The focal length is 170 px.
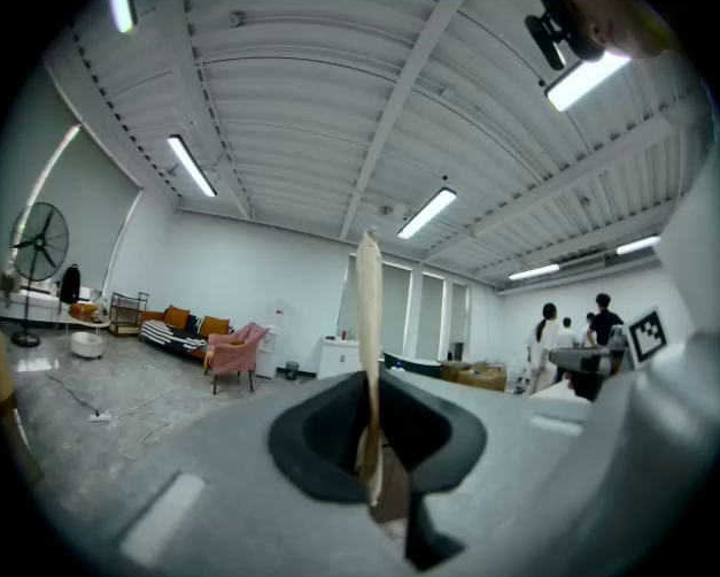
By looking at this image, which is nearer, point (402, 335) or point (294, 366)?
point (294, 366)

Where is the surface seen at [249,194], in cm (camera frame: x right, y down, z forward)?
(-183.9, -154.4, 239.8)

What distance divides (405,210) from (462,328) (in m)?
3.470

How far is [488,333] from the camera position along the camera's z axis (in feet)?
13.326

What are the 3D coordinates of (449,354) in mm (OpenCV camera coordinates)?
(2083, 1558, 3635)

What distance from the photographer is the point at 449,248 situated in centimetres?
290.4

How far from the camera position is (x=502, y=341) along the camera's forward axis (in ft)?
13.468

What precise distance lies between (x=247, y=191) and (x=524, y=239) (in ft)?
15.563

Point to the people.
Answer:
(603, 321)

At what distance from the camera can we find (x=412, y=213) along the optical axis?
2.383 meters

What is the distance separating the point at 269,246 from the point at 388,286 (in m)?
2.545

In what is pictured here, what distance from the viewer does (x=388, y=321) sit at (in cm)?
354.6

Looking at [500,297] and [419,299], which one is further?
[500,297]

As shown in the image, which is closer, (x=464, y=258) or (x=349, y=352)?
(x=349, y=352)

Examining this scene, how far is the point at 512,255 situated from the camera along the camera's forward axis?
9.426ft

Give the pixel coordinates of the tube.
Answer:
(368,329)

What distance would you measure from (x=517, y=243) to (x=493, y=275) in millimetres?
1896

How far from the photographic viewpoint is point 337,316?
10.461ft

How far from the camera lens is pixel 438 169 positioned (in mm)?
1552
